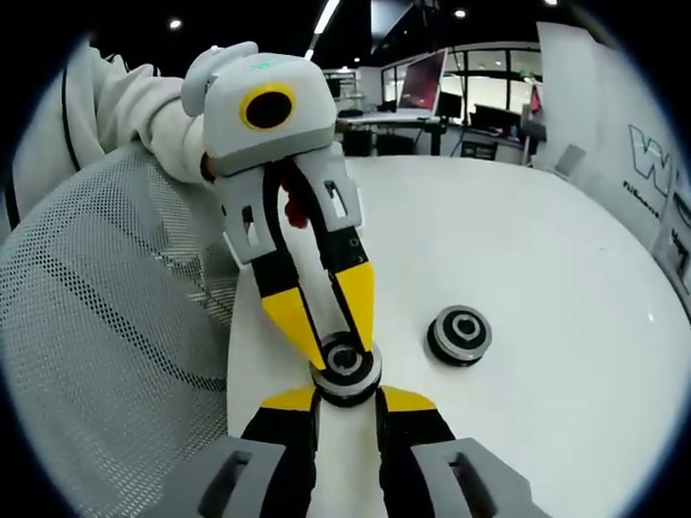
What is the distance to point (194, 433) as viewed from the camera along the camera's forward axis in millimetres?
104

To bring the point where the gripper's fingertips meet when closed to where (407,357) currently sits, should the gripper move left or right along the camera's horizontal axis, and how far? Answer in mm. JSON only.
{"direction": "right", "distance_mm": 35}

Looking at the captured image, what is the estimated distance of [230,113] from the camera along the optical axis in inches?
3.19

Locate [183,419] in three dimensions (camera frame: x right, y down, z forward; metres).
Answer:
(-0.118, 0.105, 0.105)

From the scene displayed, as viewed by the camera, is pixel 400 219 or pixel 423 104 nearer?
pixel 400 219

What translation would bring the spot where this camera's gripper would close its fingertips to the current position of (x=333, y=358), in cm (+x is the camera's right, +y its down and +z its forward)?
(-1.3, -1.1, 0.1)

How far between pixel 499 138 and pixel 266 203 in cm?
223.2

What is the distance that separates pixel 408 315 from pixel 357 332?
6.0cm

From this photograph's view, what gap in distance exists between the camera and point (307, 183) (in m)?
0.133

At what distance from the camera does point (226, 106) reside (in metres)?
0.077

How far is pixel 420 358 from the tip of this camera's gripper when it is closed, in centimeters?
4.7

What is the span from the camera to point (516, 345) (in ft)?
0.446

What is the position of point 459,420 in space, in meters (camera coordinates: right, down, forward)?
(0.067, 0.090, 0.106)

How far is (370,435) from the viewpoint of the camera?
106 mm

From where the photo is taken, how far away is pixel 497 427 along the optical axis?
0.313ft

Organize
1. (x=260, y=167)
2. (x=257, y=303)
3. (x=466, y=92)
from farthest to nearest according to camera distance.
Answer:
(x=466, y=92) → (x=257, y=303) → (x=260, y=167)

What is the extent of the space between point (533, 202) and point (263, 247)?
0.483m

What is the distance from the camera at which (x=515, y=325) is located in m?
0.149

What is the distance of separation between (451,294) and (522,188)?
427 mm

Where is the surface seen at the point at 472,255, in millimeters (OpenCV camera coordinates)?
(130, -18, 218)

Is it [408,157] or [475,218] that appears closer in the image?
[475,218]

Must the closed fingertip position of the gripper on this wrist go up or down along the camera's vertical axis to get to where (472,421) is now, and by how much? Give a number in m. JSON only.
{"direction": "down", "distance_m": 0.030}

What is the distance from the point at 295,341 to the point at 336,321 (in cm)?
5.7

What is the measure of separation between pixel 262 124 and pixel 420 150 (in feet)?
6.175

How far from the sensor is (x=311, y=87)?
87 mm

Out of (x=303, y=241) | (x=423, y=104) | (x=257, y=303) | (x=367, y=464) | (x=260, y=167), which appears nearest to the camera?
(x=367, y=464)

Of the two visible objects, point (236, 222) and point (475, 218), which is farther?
point (475, 218)
